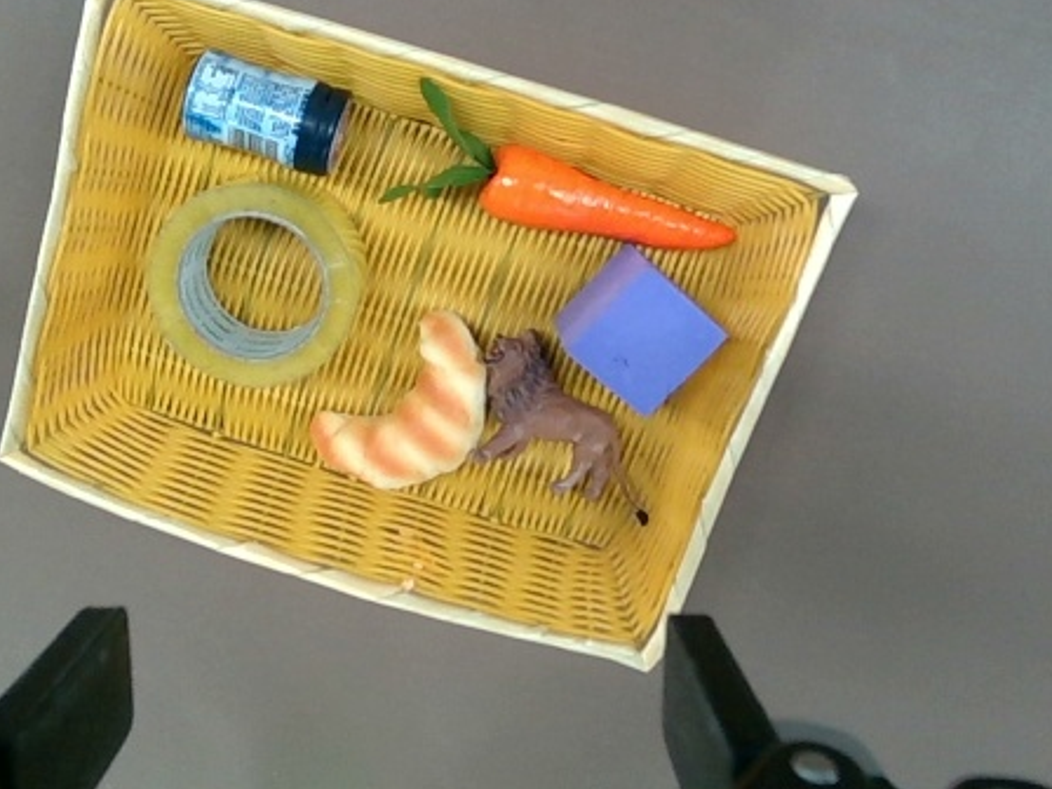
Let's figure out how wide the tape @ (221, 346) is. (Unit: m)
Answer: 0.114 m
